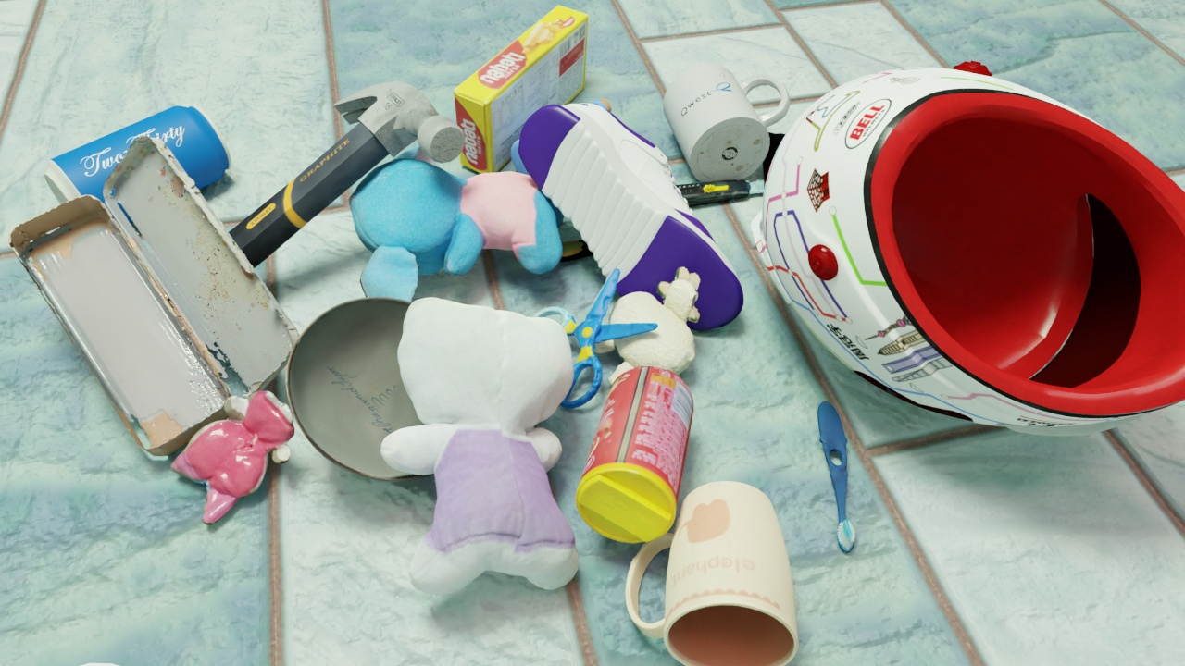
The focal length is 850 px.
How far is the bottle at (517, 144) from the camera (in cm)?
88.6
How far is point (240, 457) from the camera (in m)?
0.60
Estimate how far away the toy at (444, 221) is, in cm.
75.1
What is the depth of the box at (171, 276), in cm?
65.4
